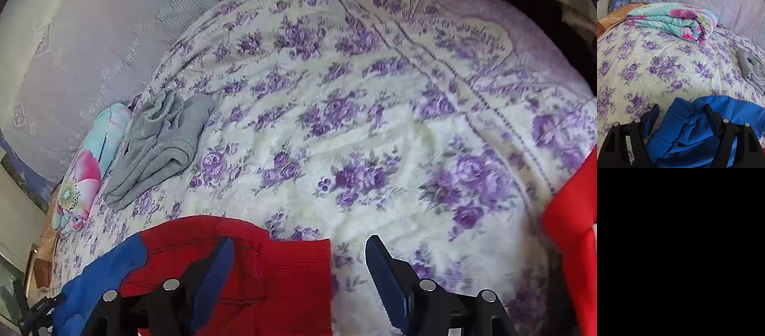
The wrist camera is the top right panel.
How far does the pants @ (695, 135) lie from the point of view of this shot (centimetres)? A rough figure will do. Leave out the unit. 9
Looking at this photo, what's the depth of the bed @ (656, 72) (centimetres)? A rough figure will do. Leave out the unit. 16
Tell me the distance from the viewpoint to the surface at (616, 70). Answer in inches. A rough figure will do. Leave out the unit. 5
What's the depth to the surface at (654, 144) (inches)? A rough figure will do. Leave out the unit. 3
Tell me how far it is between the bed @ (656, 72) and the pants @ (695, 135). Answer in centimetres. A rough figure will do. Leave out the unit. 13
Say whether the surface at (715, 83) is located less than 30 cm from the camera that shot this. yes
